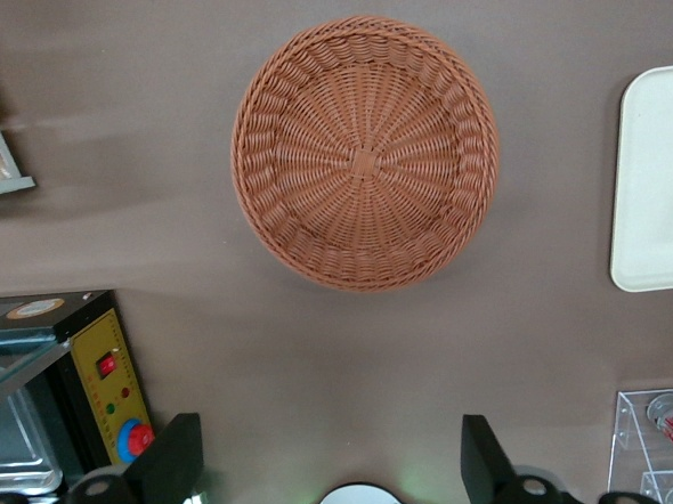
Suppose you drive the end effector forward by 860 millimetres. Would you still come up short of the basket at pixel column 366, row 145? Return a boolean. False
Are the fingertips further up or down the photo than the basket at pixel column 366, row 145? In the photo, the fingertips appear further down.
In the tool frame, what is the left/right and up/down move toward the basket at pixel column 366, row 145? Aligning the claw with the basket at pixel column 366, row 145 in the gripper's frame takes 1.3 centimetres right and 14.8 centimetres up.
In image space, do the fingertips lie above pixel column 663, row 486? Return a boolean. True.
